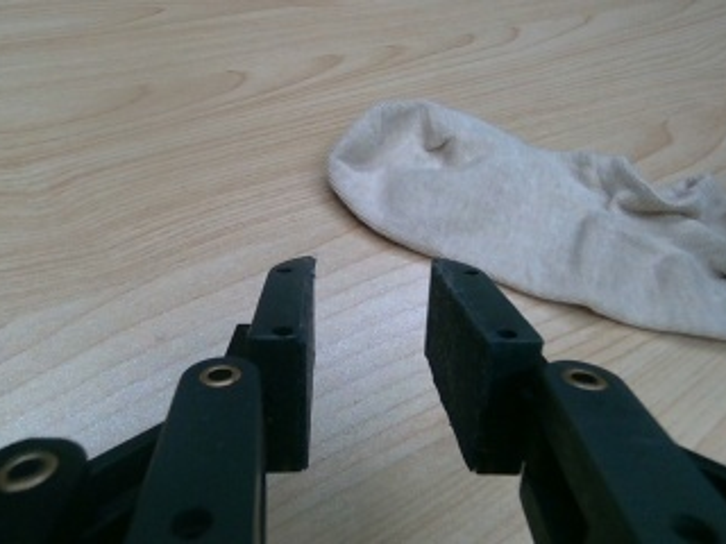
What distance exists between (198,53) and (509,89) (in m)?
0.150

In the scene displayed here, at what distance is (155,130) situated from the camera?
183 millimetres

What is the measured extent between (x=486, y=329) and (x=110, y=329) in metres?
0.105

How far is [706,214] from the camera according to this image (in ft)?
0.706

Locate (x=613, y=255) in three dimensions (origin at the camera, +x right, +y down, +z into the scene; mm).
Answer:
(93, -6, 191)

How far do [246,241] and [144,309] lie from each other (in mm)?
39

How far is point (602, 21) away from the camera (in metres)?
0.318

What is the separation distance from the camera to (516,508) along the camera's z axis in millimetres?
128

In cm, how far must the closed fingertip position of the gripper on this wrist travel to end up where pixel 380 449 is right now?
4.2

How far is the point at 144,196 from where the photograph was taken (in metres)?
0.163

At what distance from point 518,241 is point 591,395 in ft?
0.407

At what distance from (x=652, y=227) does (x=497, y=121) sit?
0.078 meters

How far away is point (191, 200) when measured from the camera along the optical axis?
0.166m

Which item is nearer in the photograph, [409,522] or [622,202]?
[409,522]

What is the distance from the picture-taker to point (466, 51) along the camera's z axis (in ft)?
0.868

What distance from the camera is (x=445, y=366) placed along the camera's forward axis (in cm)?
9.4

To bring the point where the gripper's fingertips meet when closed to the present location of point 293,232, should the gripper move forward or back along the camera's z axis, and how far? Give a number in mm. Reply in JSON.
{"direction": "forward", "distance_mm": 53}

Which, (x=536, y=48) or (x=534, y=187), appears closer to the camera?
(x=534, y=187)

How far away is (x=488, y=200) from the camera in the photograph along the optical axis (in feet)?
0.643

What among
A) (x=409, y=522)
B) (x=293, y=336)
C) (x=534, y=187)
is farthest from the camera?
(x=534, y=187)

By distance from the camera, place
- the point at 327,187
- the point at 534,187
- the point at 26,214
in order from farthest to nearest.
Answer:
the point at 534,187 → the point at 327,187 → the point at 26,214

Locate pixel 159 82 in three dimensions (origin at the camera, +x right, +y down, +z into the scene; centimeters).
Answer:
(-8.6, -8.0, 20.0)

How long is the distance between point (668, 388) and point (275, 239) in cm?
13.3

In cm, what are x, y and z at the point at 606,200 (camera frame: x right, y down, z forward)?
(10.0, -3.0, 21.1)

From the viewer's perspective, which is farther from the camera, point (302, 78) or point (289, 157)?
point (302, 78)

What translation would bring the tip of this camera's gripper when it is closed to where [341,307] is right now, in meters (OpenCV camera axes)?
(-0.008, 0.003, 0.039)

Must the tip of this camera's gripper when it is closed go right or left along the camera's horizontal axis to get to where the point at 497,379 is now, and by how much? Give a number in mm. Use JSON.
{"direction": "right", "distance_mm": 20}
